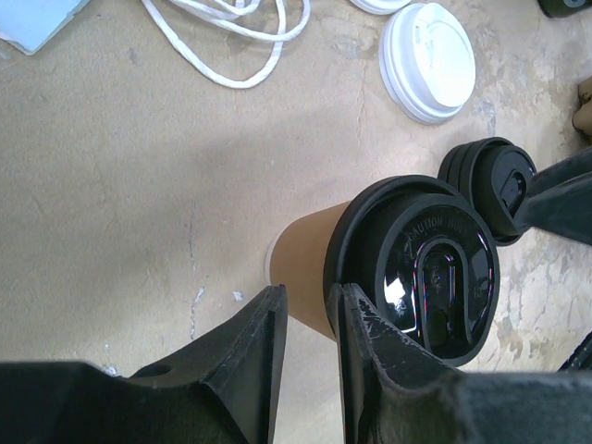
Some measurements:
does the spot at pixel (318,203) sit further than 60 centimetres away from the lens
Nope
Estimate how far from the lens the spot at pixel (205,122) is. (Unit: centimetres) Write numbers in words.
Twenty-three centimetres
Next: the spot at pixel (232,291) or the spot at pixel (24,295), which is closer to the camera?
The spot at pixel (24,295)
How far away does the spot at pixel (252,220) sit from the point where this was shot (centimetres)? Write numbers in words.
Twenty-four centimetres
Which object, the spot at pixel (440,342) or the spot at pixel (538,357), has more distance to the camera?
The spot at pixel (538,357)
